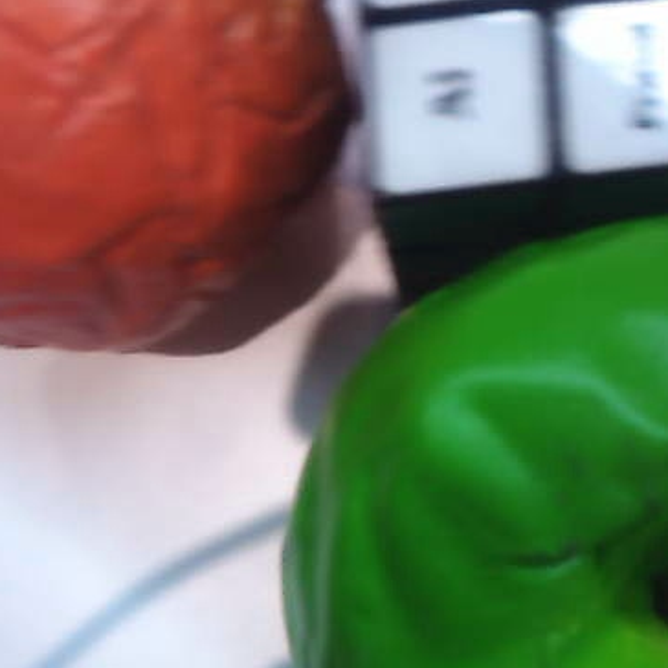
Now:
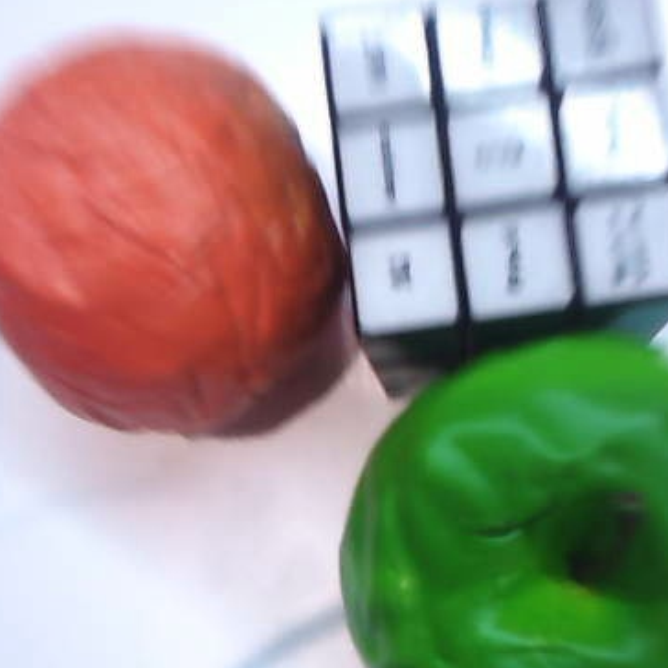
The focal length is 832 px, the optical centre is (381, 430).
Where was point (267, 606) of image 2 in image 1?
[232, 582]
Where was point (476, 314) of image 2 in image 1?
[575, 164]
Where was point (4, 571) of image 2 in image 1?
out of view
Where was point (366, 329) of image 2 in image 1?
[387, 185]
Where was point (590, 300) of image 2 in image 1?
out of view
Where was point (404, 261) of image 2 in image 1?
[460, 74]
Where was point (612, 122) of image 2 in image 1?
out of view
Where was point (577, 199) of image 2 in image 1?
out of view
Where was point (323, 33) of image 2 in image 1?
out of view
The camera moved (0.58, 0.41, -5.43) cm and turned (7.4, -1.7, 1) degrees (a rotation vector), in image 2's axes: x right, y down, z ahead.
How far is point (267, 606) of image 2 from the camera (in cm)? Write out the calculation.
Same point in image 1: (232, 582)
Lens distortion: small
Corrected for the turn = (232, 582) rotated by (-7.4, 1.7, -1) degrees = (257, 698)
Disparity in y = 698 - 606 = 92 px
Pixels from centre = 698 - 430 = 268 px
Depth = (focal length × move down - pixels from centre × move ahead) / disparity = (832 × 0.41 - 268 × (-5.43)) / 92 = (341.12 - (-1455.24)) / 92 = 1796.36 / 92 = 19.5 cm
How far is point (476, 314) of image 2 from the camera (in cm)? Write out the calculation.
Same point in image 1: (575, 164)
Lens distortion: small
Corrected for the turn = (575, 164) rotated by (-7.4, 1.7, -1) degrees = (591, 273)
Disparity in x = 591 - 476 = 115 px
Pixels from centre = 591 - 381 = 210 px
Depth = (focal length × move right - pixels from centre × move ahead) / disparity = (832 × 0.58 - 210 × (-5.43)) / 115 = (482.56 - (-1140.3)) / 115 = 1622.86 / 115 = 14.1 cm
